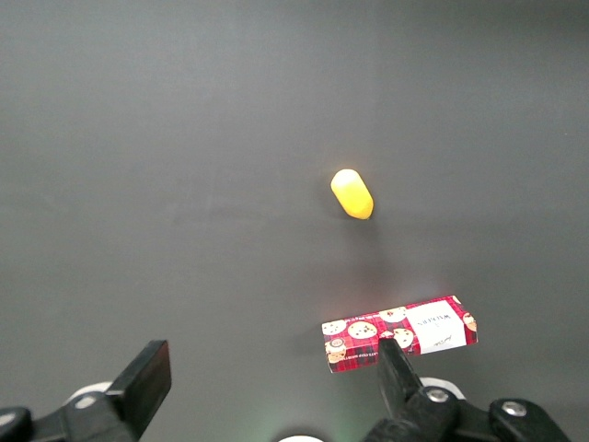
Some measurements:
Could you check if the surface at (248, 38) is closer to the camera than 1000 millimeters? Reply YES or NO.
YES
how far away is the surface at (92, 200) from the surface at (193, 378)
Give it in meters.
0.365 meters
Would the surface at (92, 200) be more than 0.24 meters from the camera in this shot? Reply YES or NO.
YES
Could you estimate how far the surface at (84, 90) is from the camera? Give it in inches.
21.6 inches
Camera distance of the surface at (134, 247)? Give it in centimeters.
60.4 centimeters
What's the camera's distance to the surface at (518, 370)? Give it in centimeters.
65.1 centimeters
